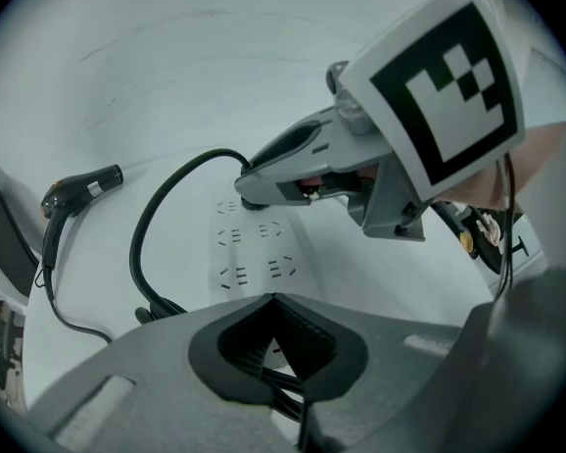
Prompt: How far is point <289, 117> to point <165, 279>?
A: 140.2 centimetres B: 43.4 centimetres C: 78.0 centimetres
Response: B

Prompt: Is point <165, 279> in front of point <289, 117>, as seen from the camera?
A: No B: Yes
Response: B

Prompt: Check if point <211, 163> is closer to camera than point <400, 242>.
A: No B: Yes
Response: A

